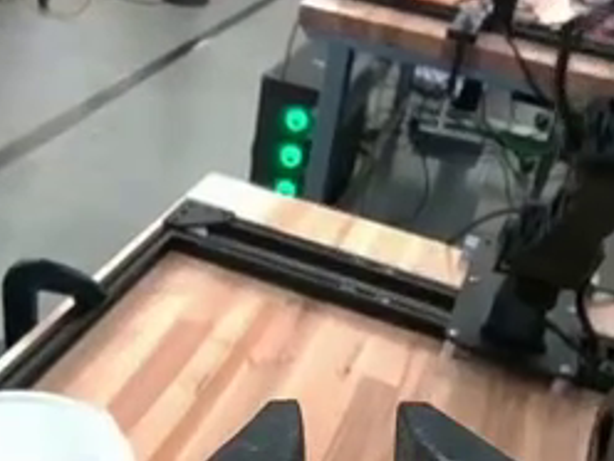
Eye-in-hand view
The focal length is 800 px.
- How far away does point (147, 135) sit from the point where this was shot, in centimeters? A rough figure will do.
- 315 centimeters
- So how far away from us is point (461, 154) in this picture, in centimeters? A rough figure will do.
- 298 centimeters
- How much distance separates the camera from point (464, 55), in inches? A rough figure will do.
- 68 inches
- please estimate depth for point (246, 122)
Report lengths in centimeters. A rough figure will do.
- 338 centimeters
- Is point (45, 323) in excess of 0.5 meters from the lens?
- Yep
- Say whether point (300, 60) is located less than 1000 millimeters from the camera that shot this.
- Nope
